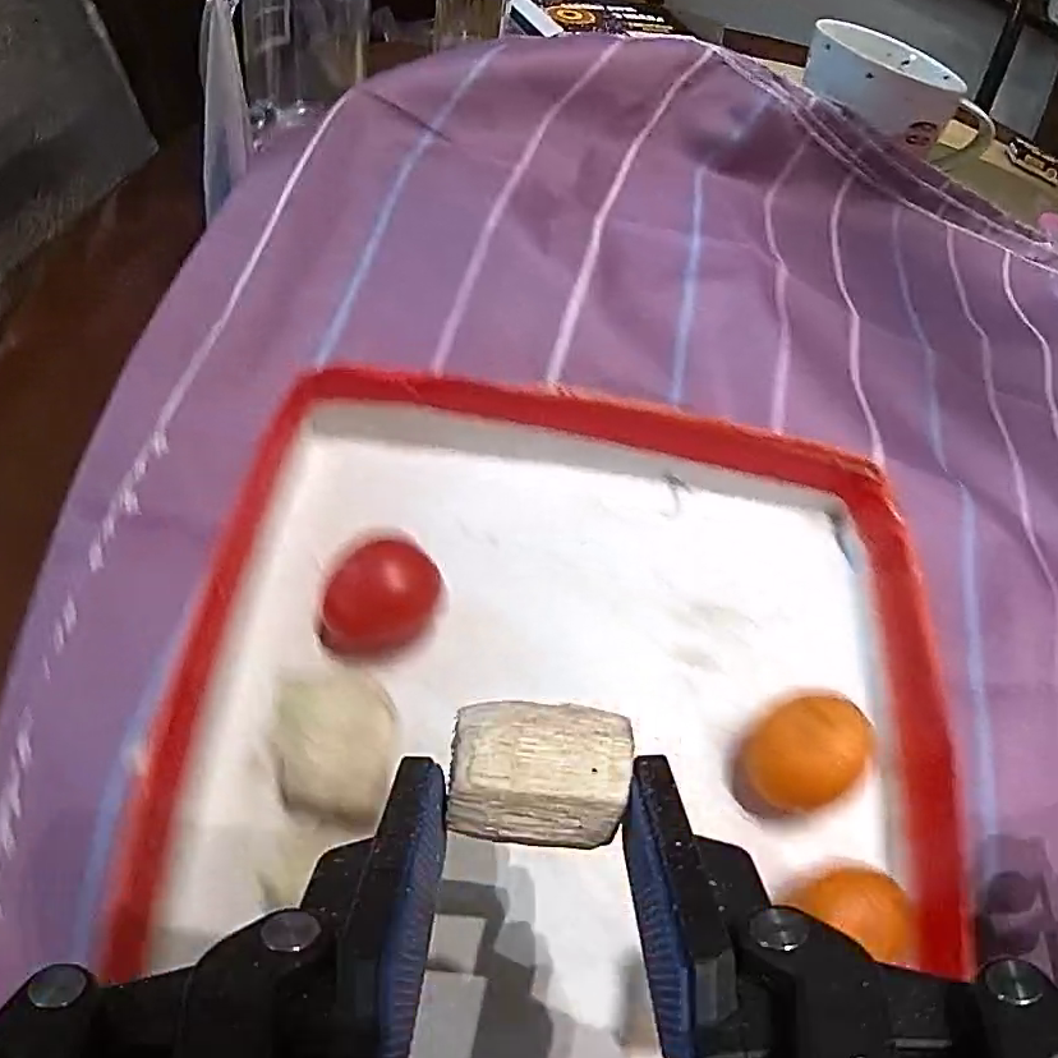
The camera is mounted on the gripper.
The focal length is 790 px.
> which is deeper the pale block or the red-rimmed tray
the red-rimmed tray
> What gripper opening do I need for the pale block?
2.7 cm
